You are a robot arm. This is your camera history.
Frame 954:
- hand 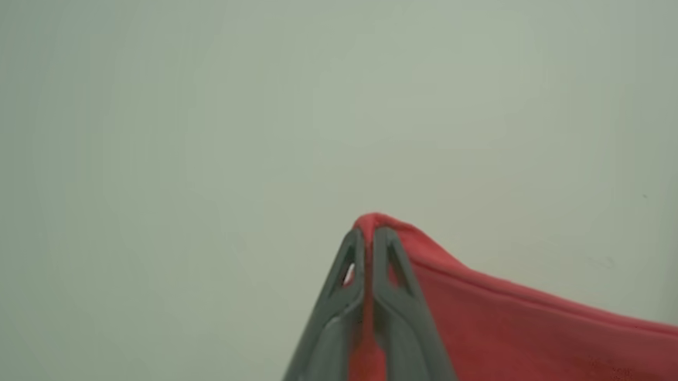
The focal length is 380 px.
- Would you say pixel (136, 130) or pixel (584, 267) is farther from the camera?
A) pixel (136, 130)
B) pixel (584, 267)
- B) pixel (584, 267)
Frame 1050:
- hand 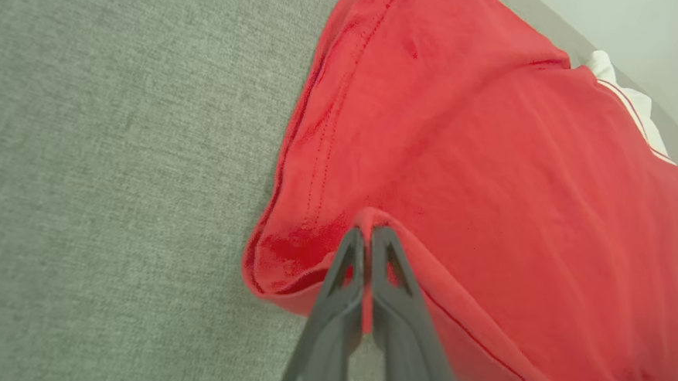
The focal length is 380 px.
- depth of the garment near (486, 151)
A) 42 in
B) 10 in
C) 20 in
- B) 10 in
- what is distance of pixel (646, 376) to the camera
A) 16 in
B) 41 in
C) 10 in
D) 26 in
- C) 10 in
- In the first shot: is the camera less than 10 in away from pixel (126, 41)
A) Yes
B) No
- B) No
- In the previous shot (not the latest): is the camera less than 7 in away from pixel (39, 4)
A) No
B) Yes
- A) No
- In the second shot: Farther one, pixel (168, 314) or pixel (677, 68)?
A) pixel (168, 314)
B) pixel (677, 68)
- B) pixel (677, 68)
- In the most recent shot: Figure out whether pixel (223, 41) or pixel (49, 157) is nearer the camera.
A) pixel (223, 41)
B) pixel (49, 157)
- B) pixel (49, 157)
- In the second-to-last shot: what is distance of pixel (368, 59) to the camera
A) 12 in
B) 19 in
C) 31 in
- B) 19 in
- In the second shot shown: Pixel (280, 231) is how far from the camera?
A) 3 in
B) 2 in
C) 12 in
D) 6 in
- D) 6 in
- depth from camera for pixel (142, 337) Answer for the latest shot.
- 5 in
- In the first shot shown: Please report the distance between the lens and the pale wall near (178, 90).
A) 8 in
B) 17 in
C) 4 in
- B) 17 in
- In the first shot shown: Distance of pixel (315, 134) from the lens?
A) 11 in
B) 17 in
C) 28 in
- B) 17 in
